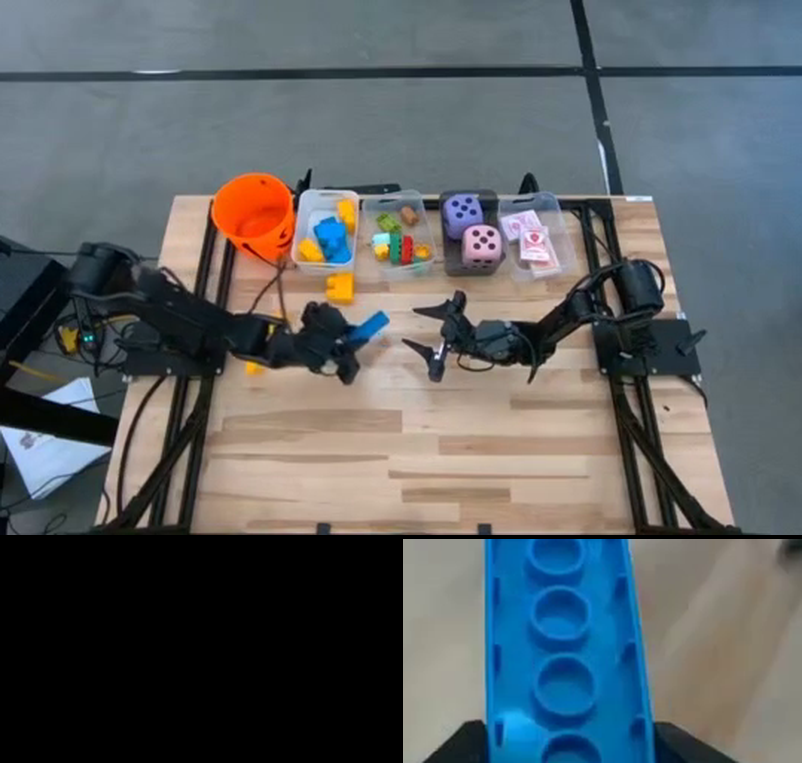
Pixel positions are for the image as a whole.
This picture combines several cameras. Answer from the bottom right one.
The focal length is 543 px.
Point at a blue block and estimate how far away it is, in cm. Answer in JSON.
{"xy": [567, 708], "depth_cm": 10.3}
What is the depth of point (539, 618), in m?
0.113
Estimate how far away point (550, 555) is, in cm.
12.2
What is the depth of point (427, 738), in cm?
19.1
